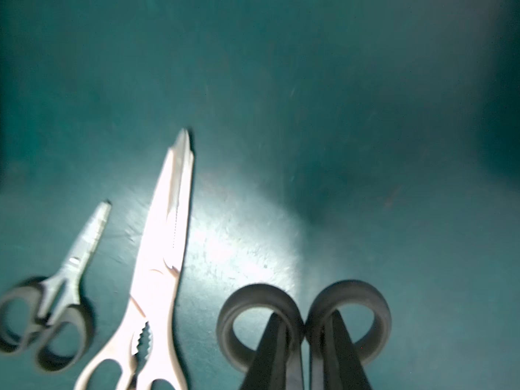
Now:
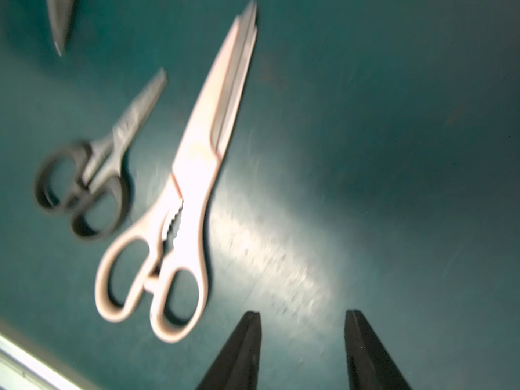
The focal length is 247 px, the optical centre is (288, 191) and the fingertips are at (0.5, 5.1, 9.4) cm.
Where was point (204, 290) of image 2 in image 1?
out of view
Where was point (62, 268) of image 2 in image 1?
out of view
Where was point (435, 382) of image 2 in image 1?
out of view
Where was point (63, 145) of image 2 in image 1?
[10, 285]
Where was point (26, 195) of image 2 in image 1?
out of view
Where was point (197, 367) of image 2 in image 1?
out of view
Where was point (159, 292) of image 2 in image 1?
out of view
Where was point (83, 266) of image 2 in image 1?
out of view
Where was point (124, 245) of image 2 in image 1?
[95, 369]
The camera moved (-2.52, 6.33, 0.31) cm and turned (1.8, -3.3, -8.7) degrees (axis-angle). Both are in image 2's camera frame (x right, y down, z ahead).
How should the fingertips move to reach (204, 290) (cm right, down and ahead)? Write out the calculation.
Same point in image 1: out of view, so can't triangulate
Depth by eye: about 16.9 cm
Right of the camera: about -5.8 cm
Down from the camera: about 6.4 cm
From the fingertips = (right, down, depth) - fingertips = (-5.8, 6.4, 16.9) - (0.5, 5.1, 9.4) = (-6.3, 1.3, 7.5) cm
Between the fingers? no
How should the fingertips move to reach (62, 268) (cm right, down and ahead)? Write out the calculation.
Same point in image 1: out of view, so can't triangulate
Depth by eye: about 17.8 cm
Right of the camera: about -16.4 cm
Down from the camera: about 5.2 cm
From the fingertips = (right, down, depth) - fingertips = (-16.4, 5.2, 17.8) - (0.5, 5.1, 9.4) = (-16.9, 0.1, 8.4) cm
Between the fingers? no
